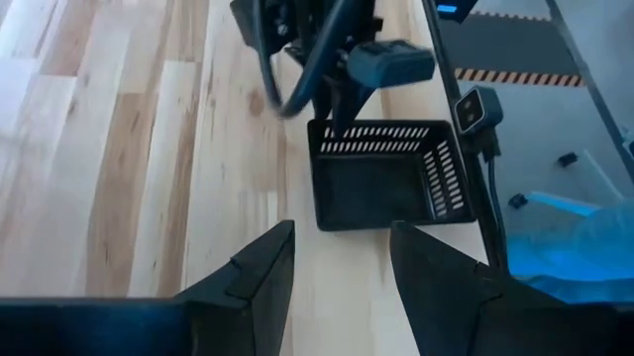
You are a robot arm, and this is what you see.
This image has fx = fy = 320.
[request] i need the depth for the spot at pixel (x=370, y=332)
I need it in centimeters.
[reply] 30.4
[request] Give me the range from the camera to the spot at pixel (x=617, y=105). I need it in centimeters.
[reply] 174.5
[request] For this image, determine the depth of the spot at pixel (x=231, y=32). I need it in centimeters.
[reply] 41.8
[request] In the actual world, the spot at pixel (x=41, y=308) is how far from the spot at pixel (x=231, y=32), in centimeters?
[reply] 44.6
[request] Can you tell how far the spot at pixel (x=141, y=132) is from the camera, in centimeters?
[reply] 34.3
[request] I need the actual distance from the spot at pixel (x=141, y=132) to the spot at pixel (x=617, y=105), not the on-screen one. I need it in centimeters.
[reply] 233.4
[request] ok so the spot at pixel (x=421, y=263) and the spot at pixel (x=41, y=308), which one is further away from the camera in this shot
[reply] spot at pixel (x=421, y=263)
